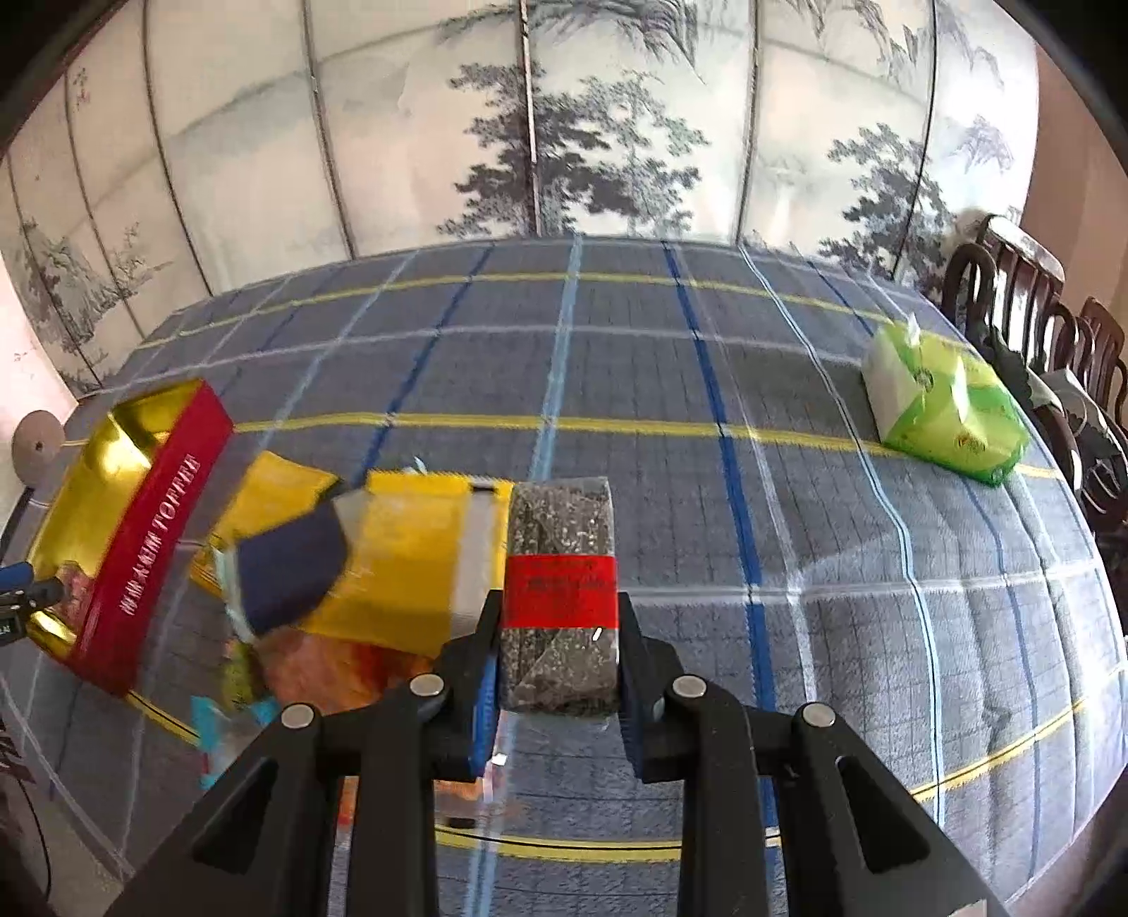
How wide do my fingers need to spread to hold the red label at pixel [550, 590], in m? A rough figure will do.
0.02 m, roughly.
